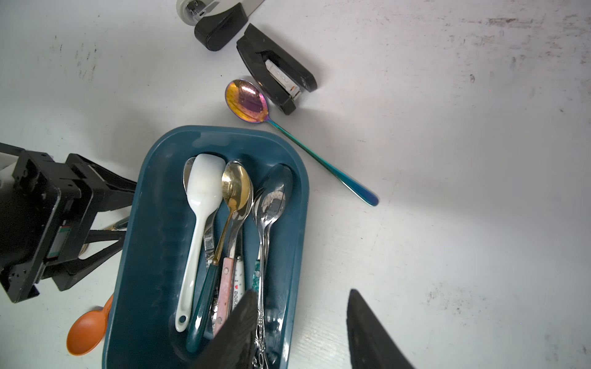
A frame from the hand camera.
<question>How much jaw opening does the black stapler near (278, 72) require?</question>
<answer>45 mm</answer>
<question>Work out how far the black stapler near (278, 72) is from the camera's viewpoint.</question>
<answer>229 mm</answer>
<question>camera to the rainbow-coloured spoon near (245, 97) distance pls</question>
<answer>236 mm</answer>
